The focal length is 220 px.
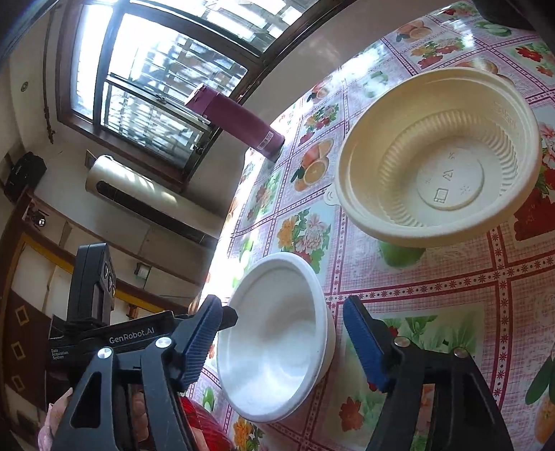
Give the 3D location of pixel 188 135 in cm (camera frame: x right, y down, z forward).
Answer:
(-71.7, -73.4, 157.3)

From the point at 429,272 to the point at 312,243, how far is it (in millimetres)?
124

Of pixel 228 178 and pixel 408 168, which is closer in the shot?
pixel 408 168

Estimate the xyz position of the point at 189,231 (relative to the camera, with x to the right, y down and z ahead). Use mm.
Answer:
(-759, 45, 1804)

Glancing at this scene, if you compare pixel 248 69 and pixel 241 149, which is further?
pixel 241 149

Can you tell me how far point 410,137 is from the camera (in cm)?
15.0

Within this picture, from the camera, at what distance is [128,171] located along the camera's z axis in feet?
5.086

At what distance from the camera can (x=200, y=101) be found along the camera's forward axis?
363mm

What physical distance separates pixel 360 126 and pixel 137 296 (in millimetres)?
2095

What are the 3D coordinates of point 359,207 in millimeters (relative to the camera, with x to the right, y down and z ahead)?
(47, -11, 119)

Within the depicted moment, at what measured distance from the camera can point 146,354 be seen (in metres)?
0.061

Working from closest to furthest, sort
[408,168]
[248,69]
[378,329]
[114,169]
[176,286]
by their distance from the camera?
[378,329] → [408,168] → [248,69] → [114,169] → [176,286]

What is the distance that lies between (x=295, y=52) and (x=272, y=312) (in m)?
1.143

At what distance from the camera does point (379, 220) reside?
0.334ft

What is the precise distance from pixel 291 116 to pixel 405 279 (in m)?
0.466

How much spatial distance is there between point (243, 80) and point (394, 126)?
1297mm

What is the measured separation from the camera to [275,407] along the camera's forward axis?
100 millimetres

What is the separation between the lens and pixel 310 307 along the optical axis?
0.567 feet

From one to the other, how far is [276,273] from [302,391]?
0.325 feet

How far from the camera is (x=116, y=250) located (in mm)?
1582

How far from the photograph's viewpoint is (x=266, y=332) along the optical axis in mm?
192

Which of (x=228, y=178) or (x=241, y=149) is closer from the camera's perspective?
(x=241, y=149)

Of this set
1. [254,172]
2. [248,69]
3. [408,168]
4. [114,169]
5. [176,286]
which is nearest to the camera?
[408,168]
